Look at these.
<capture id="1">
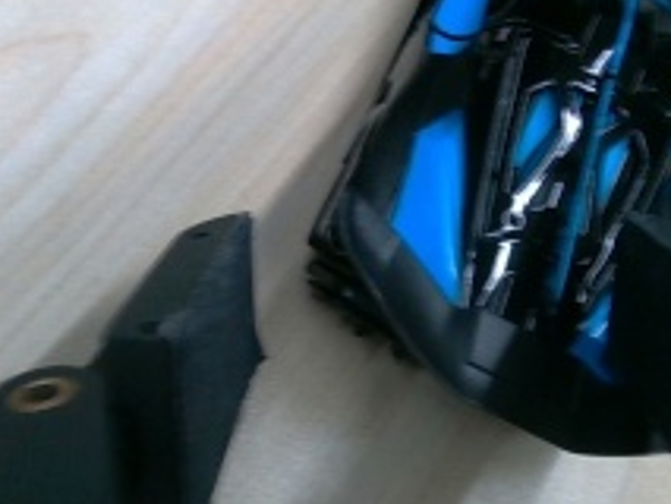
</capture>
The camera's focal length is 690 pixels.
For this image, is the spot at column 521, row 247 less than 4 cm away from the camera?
No.
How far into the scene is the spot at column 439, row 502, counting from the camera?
It's about 11.6 cm away.
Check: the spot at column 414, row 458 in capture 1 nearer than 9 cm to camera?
No.
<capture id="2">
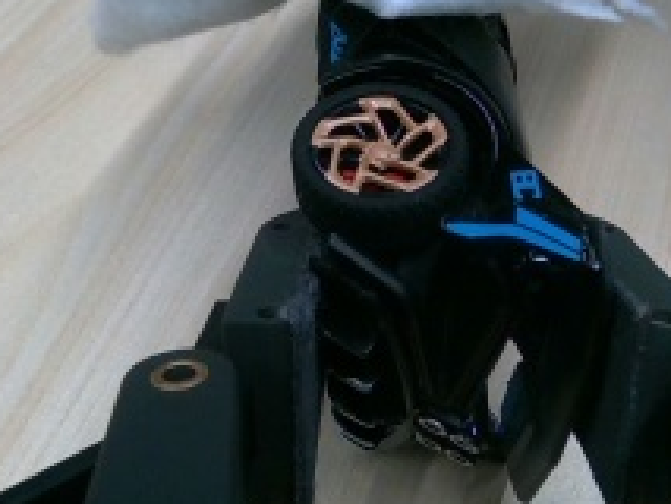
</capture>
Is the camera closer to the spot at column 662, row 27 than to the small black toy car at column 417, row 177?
No.
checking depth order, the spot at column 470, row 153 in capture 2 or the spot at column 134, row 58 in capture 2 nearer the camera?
Going with the spot at column 470, row 153 in capture 2.
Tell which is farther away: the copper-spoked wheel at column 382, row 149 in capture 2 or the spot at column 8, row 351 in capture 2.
the spot at column 8, row 351 in capture 2
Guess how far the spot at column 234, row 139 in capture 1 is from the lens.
The depth is 13.0 cm.
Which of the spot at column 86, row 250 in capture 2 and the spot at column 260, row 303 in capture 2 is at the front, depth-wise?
Going with the spot at column 260, row 303 in capture 2.
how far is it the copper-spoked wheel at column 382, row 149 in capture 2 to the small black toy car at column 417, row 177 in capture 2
Estimated: 0.5 cm.
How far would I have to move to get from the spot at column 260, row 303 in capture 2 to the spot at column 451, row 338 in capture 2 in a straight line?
I'd say 2.3 cm.
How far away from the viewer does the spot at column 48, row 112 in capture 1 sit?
Depth: 12.3 cm.
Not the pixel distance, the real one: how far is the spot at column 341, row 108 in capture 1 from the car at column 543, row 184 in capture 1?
About 5.5 cm apart.
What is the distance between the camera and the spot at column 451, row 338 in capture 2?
It's about 7.9 cm away.
